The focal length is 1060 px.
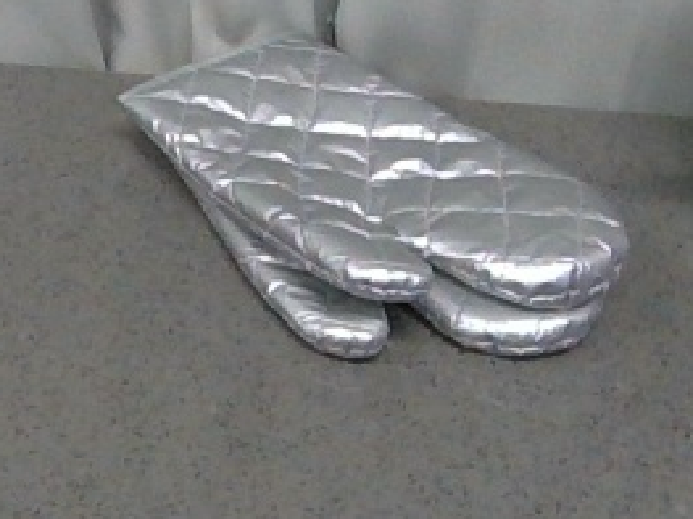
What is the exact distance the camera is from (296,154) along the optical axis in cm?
57.5

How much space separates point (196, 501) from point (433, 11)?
1.162 feet

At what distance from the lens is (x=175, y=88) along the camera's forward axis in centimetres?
59.6

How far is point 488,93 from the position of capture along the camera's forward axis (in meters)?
0.713

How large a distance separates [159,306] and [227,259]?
0.052m

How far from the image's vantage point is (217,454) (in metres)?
0.452

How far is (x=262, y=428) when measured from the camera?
0.468 m

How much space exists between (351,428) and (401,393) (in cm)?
3.3

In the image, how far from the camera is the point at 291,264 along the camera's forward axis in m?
0.521

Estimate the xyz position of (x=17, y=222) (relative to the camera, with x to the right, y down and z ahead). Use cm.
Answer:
(-17.6, -1.9, 54.9)

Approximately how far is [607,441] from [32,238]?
11.52 inches

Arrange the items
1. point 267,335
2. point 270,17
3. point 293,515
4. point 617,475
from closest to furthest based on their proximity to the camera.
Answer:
point 293,515 → point 617,475 → point 267,335 → point 270,17

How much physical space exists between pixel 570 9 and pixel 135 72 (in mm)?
280

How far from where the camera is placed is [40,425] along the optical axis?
0.448m

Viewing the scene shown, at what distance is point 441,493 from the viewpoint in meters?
0.456

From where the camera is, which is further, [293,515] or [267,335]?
[267,335]

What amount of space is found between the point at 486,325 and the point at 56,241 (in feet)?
0.722

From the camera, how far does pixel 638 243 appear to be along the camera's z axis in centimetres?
61.3

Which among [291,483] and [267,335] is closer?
[291,483]

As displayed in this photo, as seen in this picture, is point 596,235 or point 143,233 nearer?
point 596,235

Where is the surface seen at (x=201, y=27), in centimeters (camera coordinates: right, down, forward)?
(-9.3, -15.0, 66.9)

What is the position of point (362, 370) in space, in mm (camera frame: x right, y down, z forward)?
(6, 50, 507)

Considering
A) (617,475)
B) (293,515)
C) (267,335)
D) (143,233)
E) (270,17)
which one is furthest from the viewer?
(270,17)
